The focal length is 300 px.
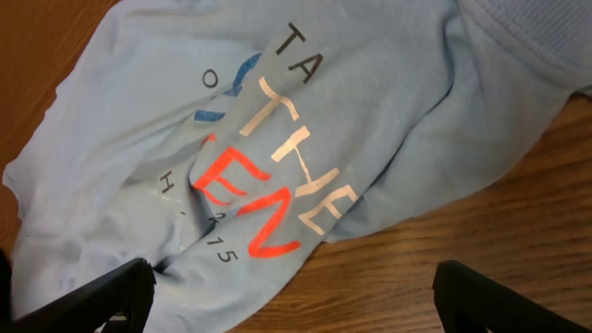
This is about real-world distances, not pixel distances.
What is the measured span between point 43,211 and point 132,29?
11.22 inches

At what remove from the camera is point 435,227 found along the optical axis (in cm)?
15.8

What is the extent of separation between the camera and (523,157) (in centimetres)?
13.7

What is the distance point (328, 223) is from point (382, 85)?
82 mm

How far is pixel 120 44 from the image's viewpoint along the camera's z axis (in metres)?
0.27

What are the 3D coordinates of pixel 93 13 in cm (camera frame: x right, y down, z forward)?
(-19.0, -14.4, 28.3)

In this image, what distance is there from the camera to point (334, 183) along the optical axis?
0.17m

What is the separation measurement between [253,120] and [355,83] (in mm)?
60

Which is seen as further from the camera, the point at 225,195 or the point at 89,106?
the point at 89,106

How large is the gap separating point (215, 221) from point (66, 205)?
0.26 m

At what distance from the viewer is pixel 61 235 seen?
36.5 centimetres

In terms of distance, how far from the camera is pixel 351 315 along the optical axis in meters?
0.19

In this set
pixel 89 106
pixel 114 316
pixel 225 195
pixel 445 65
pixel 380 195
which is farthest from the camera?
pixel 89 106

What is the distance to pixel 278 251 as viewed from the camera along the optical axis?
0.19 m

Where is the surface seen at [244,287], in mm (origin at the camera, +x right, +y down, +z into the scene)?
(-34, 85, 208)

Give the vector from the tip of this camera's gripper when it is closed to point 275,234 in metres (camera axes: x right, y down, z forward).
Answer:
(-0.011, 0.008, 0.093)

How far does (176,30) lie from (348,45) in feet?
0.49

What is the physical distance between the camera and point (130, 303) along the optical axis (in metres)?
0.08

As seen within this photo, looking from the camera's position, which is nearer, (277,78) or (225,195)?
(277,78)

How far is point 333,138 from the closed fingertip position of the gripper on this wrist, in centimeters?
8.4

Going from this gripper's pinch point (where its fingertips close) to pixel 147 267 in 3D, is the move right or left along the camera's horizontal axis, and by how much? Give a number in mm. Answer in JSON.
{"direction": "left", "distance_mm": 45}

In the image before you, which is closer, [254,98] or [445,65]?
[445,65]

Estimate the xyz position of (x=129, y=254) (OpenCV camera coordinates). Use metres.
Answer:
(-0.146, 0.080, 0.265)

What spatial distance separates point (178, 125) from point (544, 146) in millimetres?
235

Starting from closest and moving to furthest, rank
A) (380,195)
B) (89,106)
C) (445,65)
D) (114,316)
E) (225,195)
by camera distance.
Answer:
(114,316), (445,65), (380,195), (225,195), (89,106)

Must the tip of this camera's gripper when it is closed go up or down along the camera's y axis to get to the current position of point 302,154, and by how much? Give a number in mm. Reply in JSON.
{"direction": "up", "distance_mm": 41}

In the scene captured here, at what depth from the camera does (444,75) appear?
14.3 cm
